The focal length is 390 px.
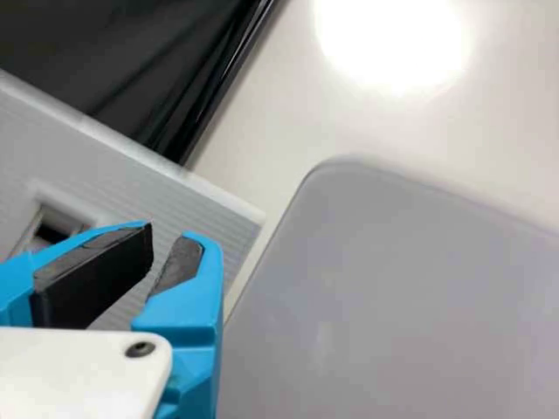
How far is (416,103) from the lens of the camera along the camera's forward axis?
725mm

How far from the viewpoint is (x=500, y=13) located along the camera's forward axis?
2.411 ft

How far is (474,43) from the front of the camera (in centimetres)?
73.2

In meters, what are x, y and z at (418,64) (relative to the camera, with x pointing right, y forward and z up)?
(0.262, 0.744, 0.272)

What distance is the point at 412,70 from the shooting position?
2.441 ft

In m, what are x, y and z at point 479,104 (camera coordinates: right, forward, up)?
(0.355, 0.700, 0.185)

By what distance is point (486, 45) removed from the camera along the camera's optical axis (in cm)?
72.6

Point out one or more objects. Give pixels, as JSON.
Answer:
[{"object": "ribbed door", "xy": [114, 179]}]

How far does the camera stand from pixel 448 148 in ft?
2.267

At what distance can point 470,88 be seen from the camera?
0.711 metres

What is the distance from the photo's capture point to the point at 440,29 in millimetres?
753
